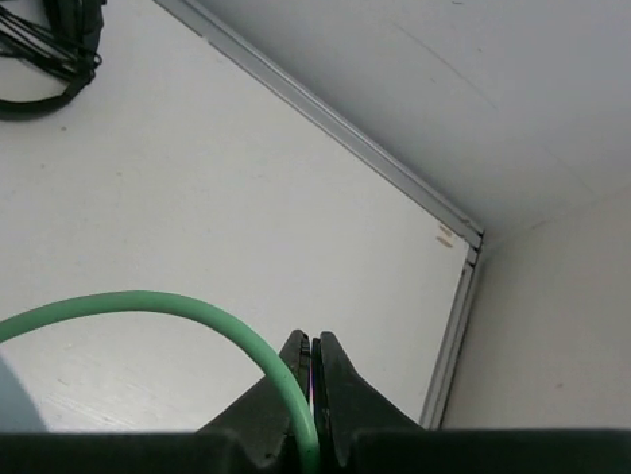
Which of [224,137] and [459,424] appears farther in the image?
[459,424]

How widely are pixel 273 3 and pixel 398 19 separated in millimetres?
161

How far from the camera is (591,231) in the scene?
70.5 cm

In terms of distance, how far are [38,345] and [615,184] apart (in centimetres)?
70.7

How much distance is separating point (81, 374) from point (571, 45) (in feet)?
1.990

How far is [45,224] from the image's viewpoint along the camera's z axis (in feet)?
1.670

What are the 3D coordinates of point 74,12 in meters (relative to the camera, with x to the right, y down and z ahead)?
(-0.232, -0.215, 0.514)

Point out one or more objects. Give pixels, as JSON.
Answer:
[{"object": "cable", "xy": [123, 300]}]

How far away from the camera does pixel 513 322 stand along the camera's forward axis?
0.739 meters

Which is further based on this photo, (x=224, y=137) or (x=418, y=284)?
(x=418, y=284)

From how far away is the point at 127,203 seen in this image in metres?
0.555

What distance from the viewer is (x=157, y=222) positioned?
22.26 inches

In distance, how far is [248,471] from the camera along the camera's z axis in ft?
0.136

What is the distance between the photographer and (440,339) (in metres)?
0.723

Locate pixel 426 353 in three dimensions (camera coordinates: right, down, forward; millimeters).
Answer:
(149, 155, 703)

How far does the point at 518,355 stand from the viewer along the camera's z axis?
69.4cm

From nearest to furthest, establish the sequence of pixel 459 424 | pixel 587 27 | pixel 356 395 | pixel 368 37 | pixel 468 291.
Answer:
pixel 356 395 → pixel 587 27 → pixel 368 37 → pixel 459 424 → pixel 468 291

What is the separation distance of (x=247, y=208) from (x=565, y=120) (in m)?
0.404
